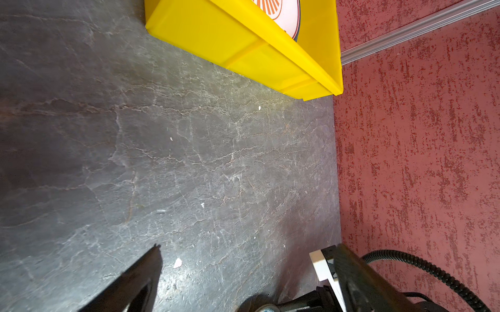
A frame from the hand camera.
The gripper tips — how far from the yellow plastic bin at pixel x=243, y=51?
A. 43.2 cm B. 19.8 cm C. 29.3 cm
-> B.
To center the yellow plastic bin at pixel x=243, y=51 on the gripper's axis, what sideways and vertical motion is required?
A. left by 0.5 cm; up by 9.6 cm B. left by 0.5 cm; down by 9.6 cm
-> A.
